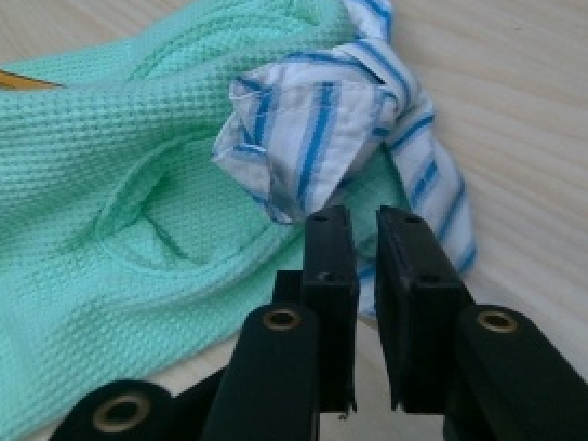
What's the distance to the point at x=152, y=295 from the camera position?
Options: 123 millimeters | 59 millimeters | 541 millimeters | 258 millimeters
123 millimeters
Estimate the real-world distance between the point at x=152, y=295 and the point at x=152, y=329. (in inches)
0.4 inches
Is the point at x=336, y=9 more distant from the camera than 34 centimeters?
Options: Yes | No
No
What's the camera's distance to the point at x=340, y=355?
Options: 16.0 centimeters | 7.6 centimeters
7.6 centimeters
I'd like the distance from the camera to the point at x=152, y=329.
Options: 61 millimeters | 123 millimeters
123 millimeters
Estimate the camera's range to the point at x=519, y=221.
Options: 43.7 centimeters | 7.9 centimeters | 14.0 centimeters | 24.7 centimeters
14.0 centimeters
